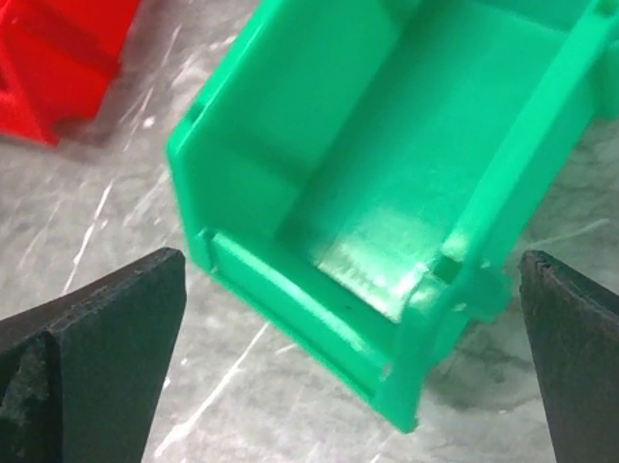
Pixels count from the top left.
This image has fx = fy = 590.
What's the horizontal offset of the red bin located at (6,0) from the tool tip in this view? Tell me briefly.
17.5 cm left, roughly.
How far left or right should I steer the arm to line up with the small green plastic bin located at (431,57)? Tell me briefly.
Best guess: 3.3 cm right.
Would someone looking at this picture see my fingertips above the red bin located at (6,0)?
No.
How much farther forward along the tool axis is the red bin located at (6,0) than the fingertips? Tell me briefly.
17.4 cm along the approach axis.
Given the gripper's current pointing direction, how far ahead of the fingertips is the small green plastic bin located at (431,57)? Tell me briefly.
Looks like 14.3 cm.
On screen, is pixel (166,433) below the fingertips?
Yes.
